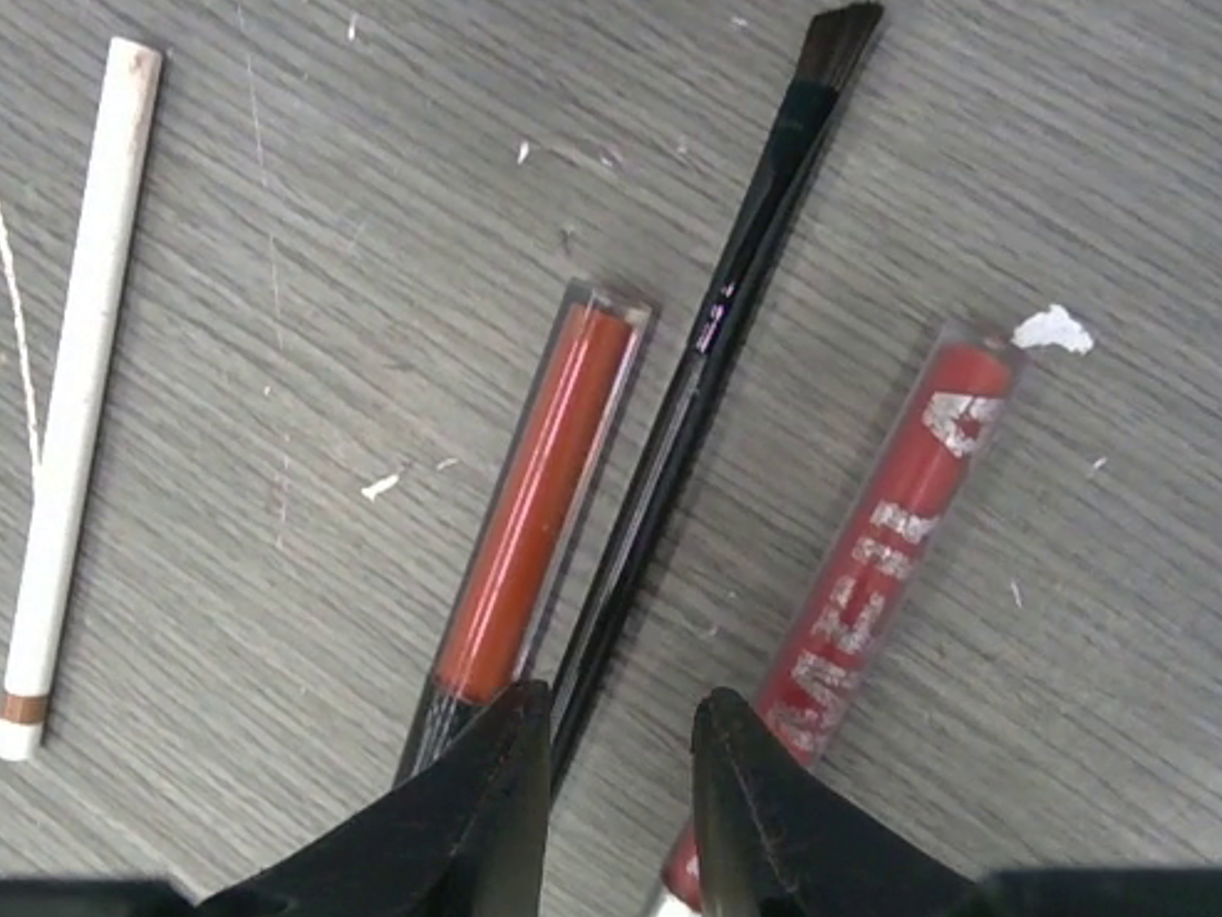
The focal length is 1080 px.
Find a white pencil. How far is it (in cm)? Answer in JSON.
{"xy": [135, 60], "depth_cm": 17.2}
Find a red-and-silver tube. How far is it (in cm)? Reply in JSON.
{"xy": [945, 425], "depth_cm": 14.4}
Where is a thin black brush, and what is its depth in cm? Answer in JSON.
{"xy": [843, 33], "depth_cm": 14.9}
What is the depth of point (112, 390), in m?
0.188
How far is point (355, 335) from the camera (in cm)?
17.5
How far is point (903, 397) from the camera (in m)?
0.157
